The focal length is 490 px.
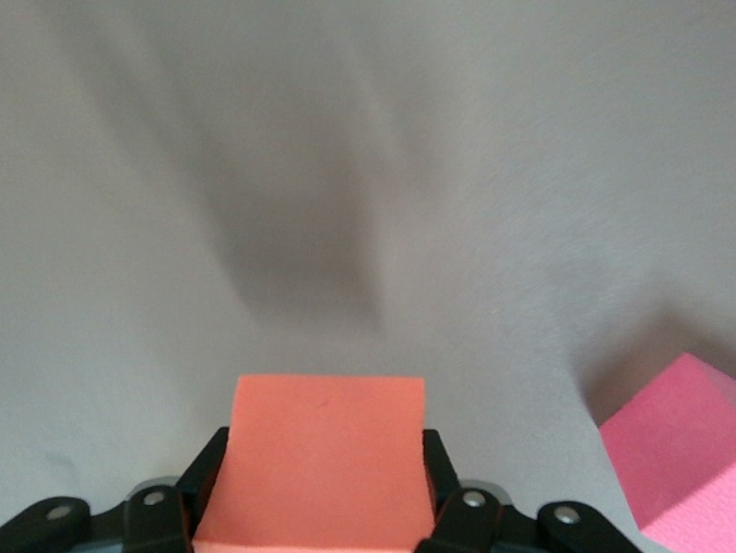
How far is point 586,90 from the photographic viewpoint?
7.44 inches

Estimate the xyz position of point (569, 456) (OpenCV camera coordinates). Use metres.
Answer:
(0.110, 0.098, 0.268)

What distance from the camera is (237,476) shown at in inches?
4.99

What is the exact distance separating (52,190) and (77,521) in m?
0.188

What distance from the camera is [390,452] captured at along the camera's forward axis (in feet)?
0.448

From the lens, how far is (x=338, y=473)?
0.424 feet

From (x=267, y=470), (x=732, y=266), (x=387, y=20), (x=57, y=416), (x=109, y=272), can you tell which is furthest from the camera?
(x=57, y=416)

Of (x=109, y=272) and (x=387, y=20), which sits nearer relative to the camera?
(x=387, y=20)

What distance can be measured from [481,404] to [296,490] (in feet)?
0.517

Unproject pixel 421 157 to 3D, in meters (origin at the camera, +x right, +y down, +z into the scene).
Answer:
(0.023, -0.050, 0.207)

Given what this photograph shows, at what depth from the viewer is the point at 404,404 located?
154 mm

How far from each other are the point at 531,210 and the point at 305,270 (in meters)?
0.107

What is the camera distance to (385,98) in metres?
0.199

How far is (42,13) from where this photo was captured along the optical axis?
19.9 cm

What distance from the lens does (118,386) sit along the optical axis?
288 mm

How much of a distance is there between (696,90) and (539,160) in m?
0.059

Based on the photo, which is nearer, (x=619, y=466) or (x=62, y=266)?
(x=619, y=466)

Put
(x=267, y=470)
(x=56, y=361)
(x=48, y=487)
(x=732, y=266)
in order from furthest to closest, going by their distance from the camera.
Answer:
(x=48, y=487) → (x=56, y=361) → (x=732, y=266) → (x=267, y=470)

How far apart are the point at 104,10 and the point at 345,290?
0.155m

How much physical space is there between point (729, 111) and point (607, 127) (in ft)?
0.139

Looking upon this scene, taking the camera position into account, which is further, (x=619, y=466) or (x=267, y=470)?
(x=619, y=466)

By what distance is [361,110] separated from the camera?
20.2cm

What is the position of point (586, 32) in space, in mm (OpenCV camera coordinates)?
(80, -89, 181)
